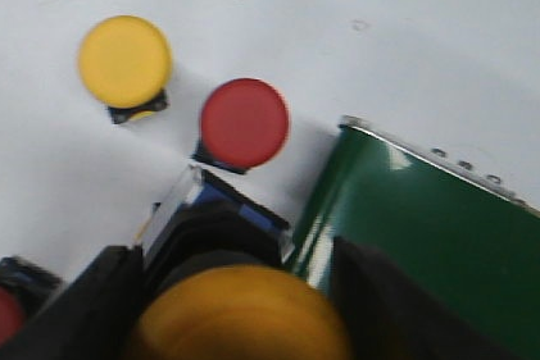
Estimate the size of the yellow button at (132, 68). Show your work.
Real span ≈ 3.7 cm
Opposite edges: (92, 28), (157, 93)
Span in pixels = sqrt((157 - 92)^2 + (93 - 28)^2) = 92 px
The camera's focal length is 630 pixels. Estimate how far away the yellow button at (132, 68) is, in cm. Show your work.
Distance = focal length * real span / span in pixels = 630 * 3.7 / 92 = 25.3 cm
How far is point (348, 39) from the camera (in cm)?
34.6
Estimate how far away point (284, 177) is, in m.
0.337
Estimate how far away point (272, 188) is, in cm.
33.6
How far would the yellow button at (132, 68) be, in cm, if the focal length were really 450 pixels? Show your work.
Distance = focal length * real span / span in pixels = 450 * 3.7 / 92 = 18.1 cm
